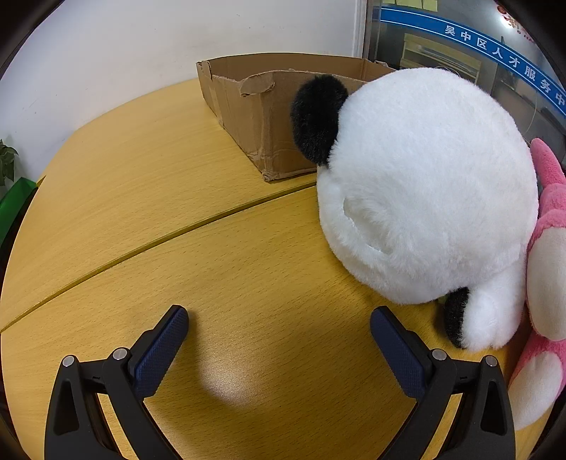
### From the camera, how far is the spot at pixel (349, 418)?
82 mm

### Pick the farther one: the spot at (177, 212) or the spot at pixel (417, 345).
The spot at (177, 212)

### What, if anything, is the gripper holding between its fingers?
Nothing

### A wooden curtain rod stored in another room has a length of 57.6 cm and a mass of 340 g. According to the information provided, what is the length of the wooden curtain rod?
The wooden curtain rod has a length of 57.6 cm.

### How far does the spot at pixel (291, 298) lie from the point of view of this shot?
127 mm

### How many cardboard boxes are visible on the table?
One cardboard box

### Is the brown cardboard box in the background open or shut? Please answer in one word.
Open

